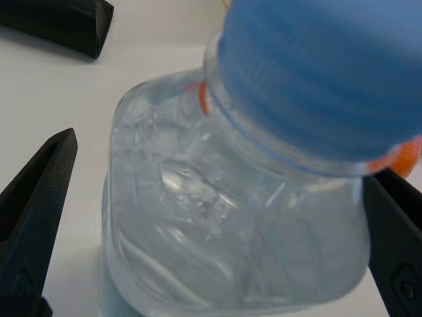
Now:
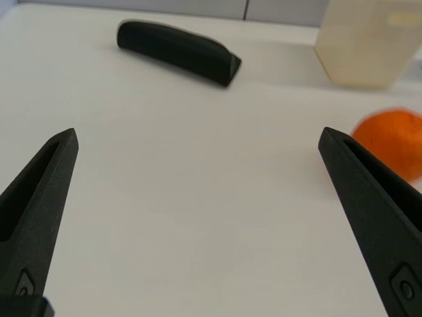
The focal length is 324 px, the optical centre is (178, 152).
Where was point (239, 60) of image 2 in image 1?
[109, 8]
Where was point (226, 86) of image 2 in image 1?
[92, 57]
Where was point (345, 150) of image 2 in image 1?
on the gripper
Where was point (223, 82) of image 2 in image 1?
[87, 50]
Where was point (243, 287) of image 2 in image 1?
out of view
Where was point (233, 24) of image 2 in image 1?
out of view
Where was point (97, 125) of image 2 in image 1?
out of view
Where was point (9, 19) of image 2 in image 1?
out of view
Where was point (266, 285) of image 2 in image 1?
out of view
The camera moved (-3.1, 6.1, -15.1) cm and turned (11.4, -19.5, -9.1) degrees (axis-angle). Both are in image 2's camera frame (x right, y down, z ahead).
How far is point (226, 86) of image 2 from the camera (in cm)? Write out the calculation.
Same point in image 1: (92, 57)
Lens distortion: small
Without the rotation = (92, 57) rotated by (-11.4, 19.5, 9.1) degrees = (215, 123)
Disparity in y = 123 - 86 = 37 px
Pixels from centre = 123 - 152 = -29 px
Depth = (focal length · move down - pixels from centre · move ahead) / disparity = (324 · 6.1 - (-29) · (-15.1)) / 37 = (1976.4 - 437.9) / 37 = 1538.5 / 37 = 41.6 cm
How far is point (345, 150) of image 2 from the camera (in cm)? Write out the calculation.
Same point in image 1: it moves with the camera, so can't triangulate
Estimated depth ≈ 10.5 cm
